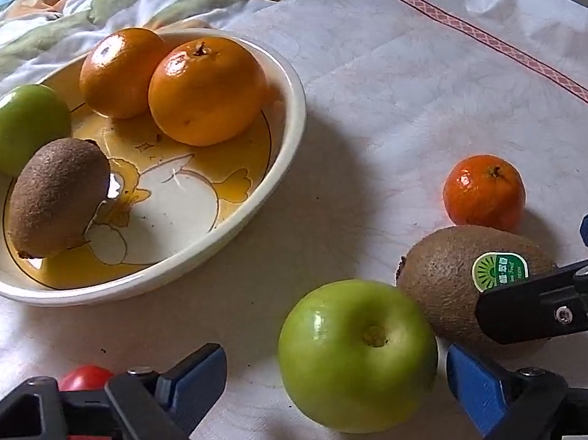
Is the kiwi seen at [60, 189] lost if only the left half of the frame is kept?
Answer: No
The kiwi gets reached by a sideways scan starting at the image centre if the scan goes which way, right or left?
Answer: Left
